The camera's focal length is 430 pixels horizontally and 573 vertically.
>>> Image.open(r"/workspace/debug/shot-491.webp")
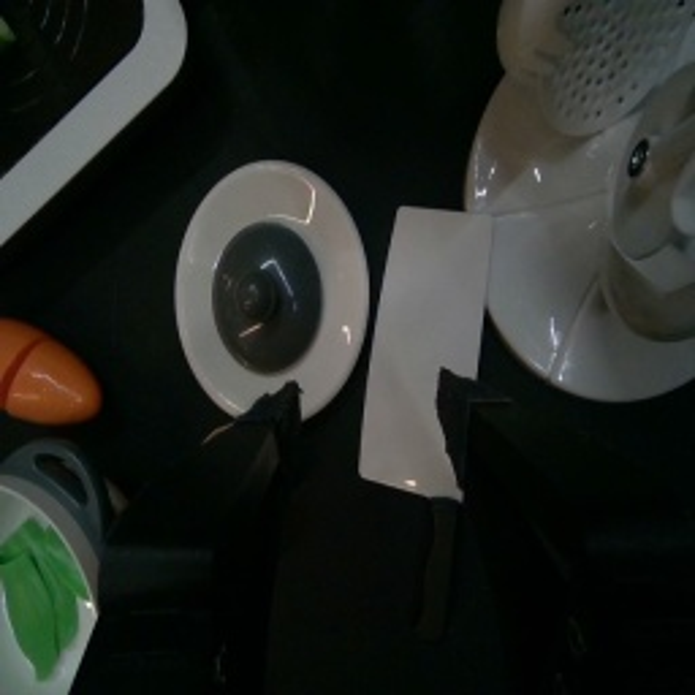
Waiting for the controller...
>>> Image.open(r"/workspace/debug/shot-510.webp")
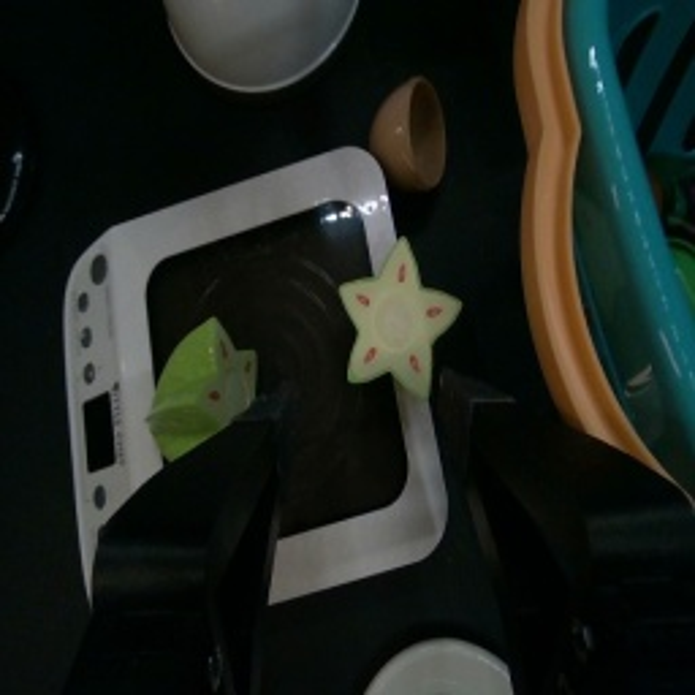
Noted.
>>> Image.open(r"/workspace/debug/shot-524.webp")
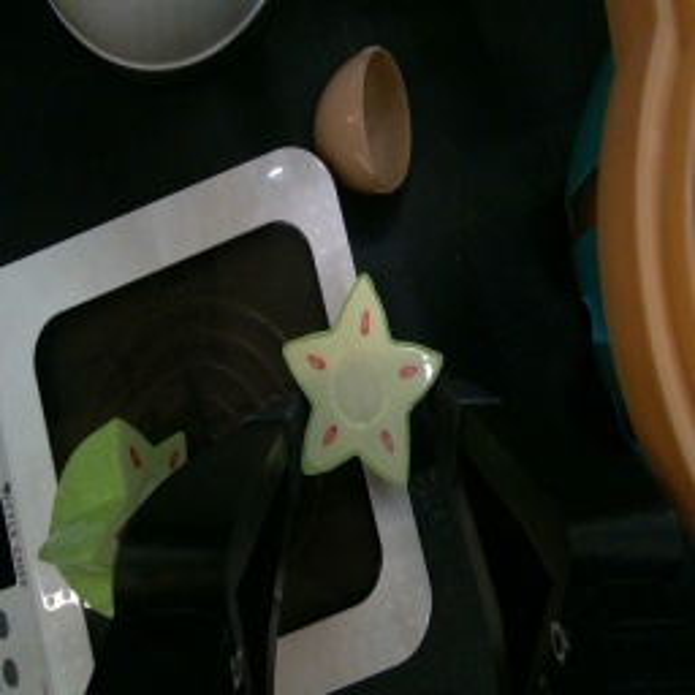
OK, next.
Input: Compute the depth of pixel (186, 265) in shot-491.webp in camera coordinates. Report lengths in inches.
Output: Around 9.3 inches.
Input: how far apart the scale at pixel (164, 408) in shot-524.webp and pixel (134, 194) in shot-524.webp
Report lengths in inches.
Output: They're about 2.7 inches apart.
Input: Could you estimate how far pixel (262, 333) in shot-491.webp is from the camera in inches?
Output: 9.0 inches from the camera.
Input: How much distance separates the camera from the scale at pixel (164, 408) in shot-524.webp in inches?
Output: The depth is 6.6 inches.
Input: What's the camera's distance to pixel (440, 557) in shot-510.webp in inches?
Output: It's roughly 8.0 inches from the lens.
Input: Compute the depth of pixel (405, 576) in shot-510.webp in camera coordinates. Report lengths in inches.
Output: Depth: 8.0 inches.
